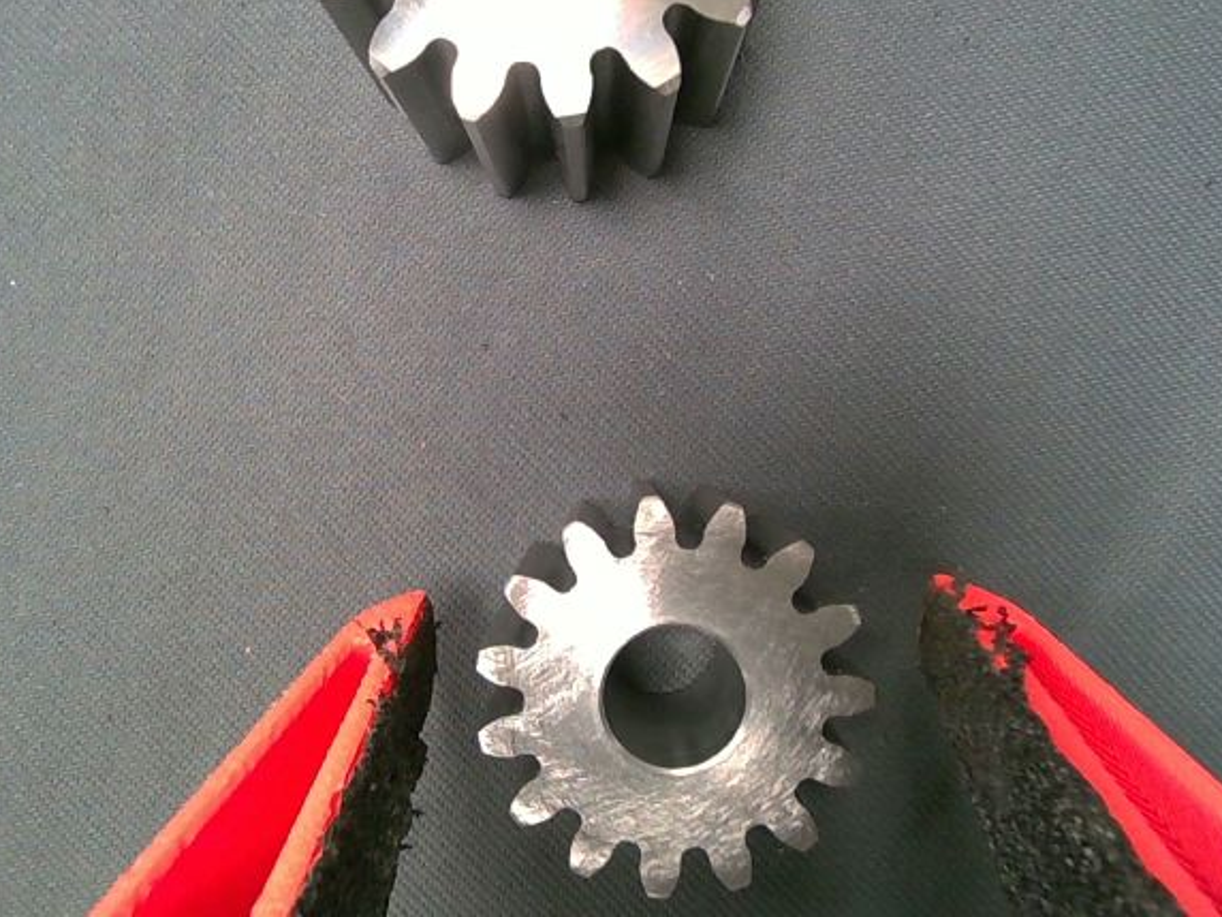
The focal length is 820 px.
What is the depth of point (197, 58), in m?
0.104
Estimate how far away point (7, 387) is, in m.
0.104
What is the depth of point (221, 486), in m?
0.103
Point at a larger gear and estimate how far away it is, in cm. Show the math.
Position in the image: (669, 809)
Endpoints: (627, 841), (729, 506)
Apparent size = √((729 - 627)² + (841 - 506)²) = 350 px
Real size ≈ 3.5 cm
Depth = focal length · real size / apparent size = 820 · 3.5 / 350 = 8.2 cm
